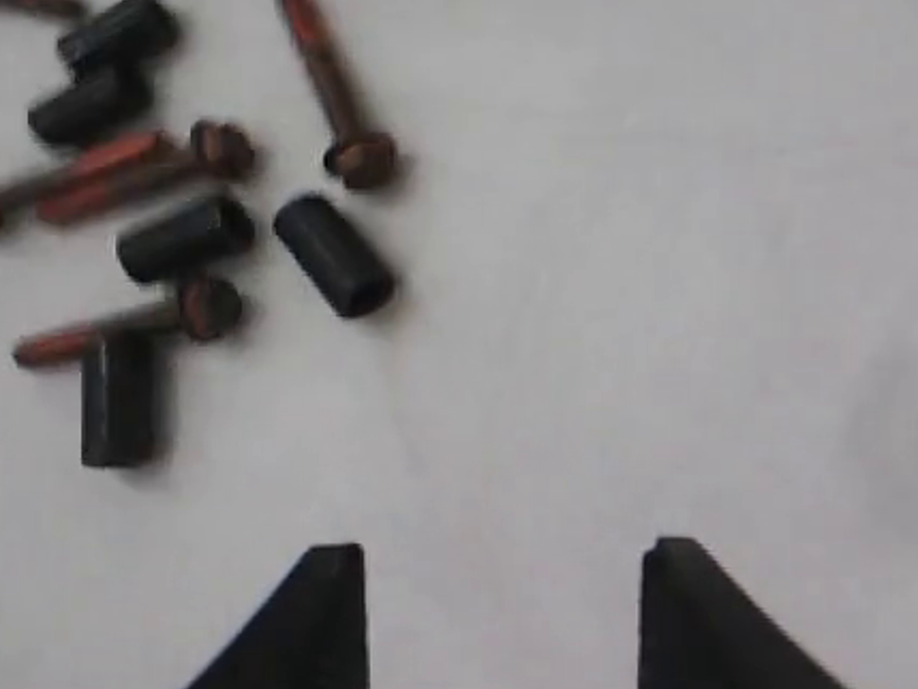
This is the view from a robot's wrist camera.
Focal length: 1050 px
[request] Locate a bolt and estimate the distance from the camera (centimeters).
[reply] 328,82, 28.9 cm
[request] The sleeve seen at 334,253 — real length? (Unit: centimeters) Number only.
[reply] 3.7
